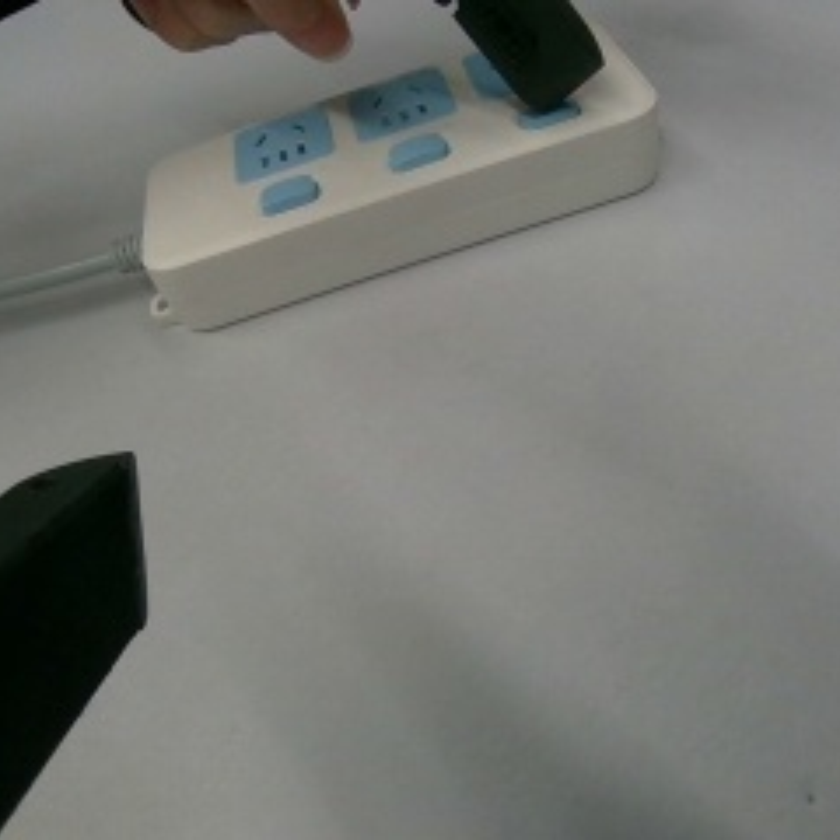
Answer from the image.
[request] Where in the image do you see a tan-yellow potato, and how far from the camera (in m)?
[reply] I can't tell, because I don't see any tan-yellow potato.
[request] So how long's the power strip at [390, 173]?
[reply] approx. 0.161 metres
